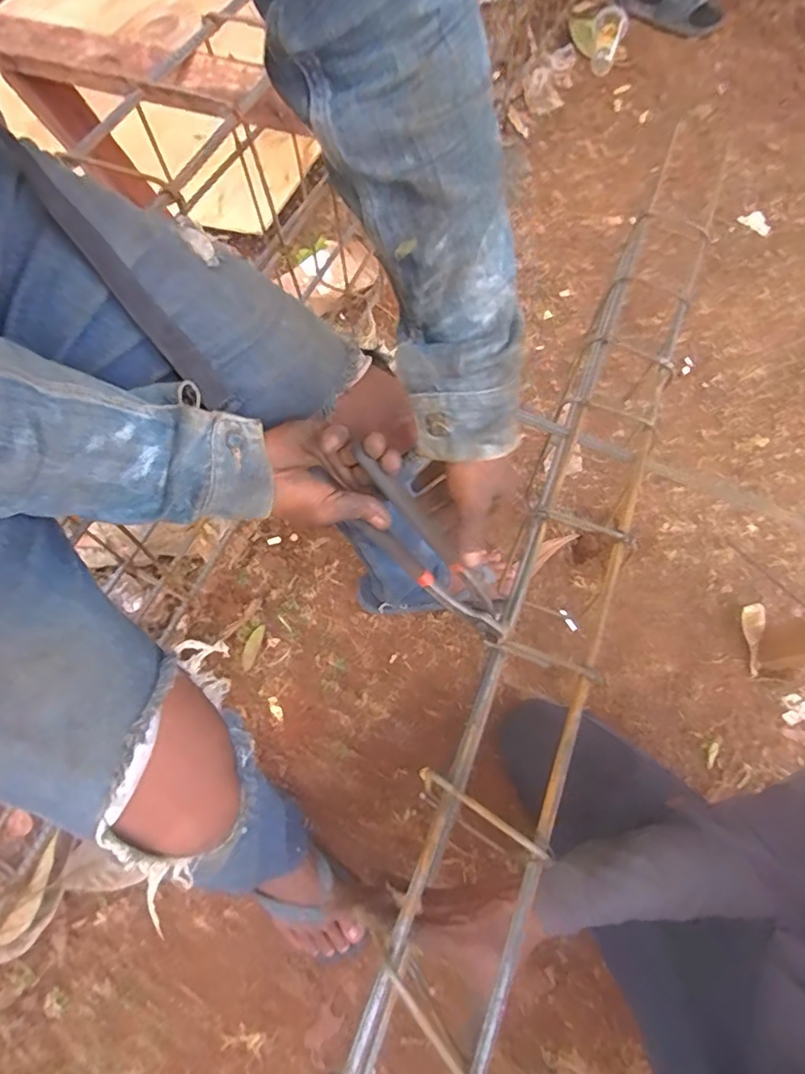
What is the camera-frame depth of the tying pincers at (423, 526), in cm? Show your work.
Edge pixels: (352, 451), (504, 602)
Real size parallel to the image plane ≈ 17.1 cm
Size in pixels = √((504 - 352)² + (602 - 451)²) = 214 px
Focal length ≈ 570 px
Depth = focal length · real size / size in pixels = 570 · 17.1 / 214 = 45.5 cm
